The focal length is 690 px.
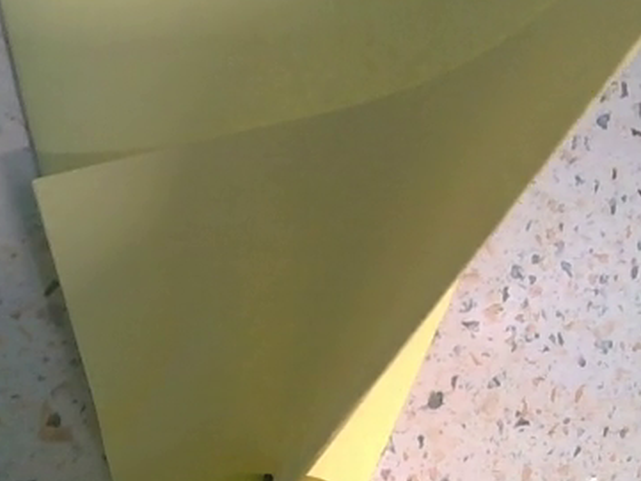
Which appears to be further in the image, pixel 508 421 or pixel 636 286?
pixel 636 286

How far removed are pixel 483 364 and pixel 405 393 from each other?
0.020m

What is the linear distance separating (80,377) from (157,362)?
11 millimetres

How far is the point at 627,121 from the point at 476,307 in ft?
0.194

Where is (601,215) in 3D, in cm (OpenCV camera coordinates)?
(6.0, -0.5, 15.3)

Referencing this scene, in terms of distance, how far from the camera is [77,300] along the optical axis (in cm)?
9.0

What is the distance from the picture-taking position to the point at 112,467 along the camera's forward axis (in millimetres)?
93

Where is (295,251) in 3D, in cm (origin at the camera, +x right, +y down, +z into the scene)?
(-0.4, 0.2, 10.8)

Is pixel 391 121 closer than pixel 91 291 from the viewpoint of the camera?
No

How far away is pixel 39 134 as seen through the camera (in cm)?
8.7

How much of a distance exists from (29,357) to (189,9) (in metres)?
0.053

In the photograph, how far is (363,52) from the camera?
0.116 metres

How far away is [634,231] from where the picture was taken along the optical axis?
159 millimetres

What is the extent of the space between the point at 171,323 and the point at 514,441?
0.257 feet

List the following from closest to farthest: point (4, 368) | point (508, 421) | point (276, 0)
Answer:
point (4, 368)
point (276, 0)
point (508, 421)

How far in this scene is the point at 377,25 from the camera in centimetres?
11.7

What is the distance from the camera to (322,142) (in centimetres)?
11.1

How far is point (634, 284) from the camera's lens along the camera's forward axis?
0.525ft

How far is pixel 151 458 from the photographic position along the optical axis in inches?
3.79

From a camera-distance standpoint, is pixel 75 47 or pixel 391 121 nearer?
pixel 75 47

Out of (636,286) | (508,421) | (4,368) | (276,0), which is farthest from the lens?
(636,286)

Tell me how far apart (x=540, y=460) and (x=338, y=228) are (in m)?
0.071

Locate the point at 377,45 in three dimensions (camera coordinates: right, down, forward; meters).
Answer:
(0.009, -0.032, 0.117)
